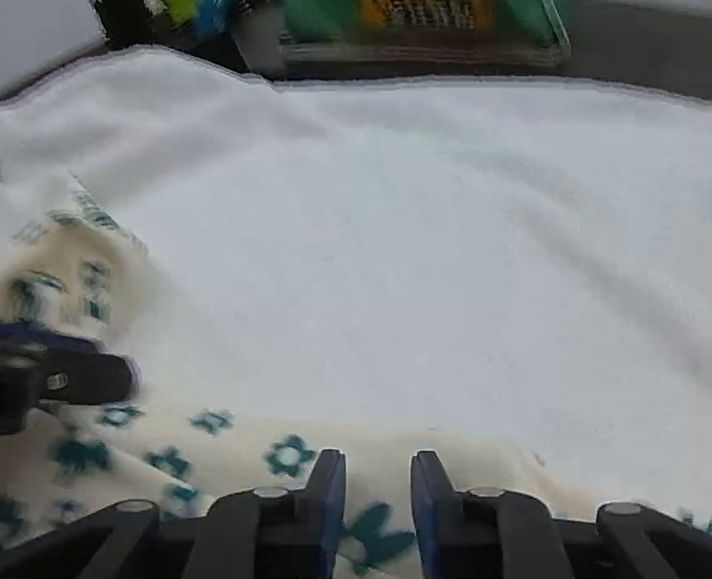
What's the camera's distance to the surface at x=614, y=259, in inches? 10.3
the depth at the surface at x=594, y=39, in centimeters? 55.4
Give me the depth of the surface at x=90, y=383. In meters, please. 0.193
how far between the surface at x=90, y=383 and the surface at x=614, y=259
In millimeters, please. 221
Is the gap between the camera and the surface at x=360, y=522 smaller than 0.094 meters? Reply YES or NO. NO
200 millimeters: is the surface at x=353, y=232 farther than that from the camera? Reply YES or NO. YES
